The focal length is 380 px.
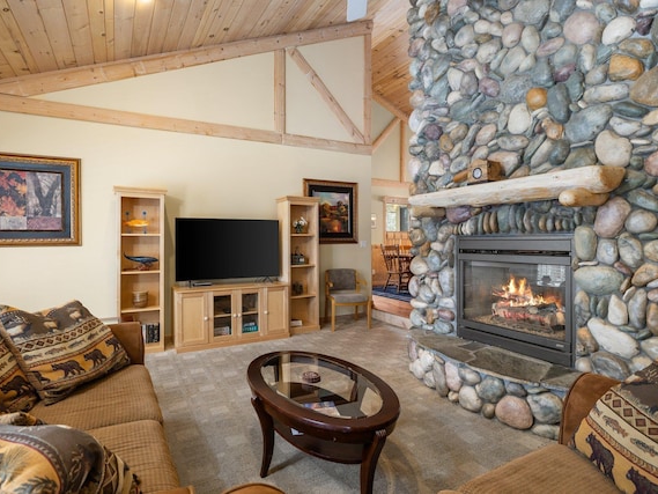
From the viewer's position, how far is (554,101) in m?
2.67

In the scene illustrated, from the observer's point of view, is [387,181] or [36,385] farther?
[387,181]

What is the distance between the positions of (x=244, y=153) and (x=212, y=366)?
2677mm

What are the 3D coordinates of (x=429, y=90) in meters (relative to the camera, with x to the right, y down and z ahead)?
(0.96, -1.50, 3.68)

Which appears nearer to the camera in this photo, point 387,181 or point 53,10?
point 53,10

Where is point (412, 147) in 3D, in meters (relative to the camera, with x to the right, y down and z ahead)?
(0.85, -1.02, 3.93)

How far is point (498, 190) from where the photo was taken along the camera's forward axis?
2714 mm

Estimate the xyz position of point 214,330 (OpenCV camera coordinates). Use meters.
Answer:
(-1.32, 0.96, 4.40)

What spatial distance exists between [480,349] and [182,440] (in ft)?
7.33

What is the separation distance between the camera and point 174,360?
3.90 m

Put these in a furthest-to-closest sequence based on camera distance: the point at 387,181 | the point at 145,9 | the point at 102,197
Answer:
the point at 387,181 > the point at 102,197 > the point at 145,9

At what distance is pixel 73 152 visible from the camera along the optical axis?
13.3 feet

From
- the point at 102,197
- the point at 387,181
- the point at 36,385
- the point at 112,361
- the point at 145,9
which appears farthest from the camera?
the point at 387,181

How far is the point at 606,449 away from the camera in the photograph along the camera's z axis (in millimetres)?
1350

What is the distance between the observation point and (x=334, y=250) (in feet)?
18.8

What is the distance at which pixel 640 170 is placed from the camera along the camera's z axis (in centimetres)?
225

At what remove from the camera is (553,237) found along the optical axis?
2689mm

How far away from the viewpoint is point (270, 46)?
5.07m

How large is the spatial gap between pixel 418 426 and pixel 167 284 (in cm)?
329

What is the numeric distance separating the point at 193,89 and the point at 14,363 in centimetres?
376

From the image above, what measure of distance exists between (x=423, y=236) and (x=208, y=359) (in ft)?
8.28

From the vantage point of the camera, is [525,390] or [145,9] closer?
[525,390]

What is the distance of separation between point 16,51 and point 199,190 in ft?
6.72
